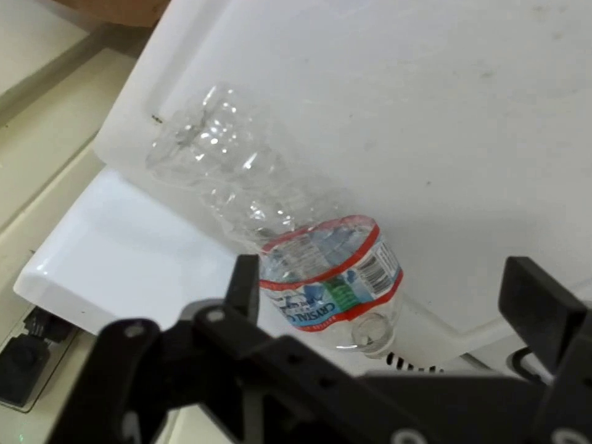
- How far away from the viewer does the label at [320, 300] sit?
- 0.239 meters.
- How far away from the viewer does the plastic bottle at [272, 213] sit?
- 0.222 meters.
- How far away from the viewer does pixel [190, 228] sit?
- 0.299 meters.
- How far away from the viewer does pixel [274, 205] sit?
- 0.218 meters.
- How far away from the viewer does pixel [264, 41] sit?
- 0.206 meters.
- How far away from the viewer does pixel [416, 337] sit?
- 0.328 meters.
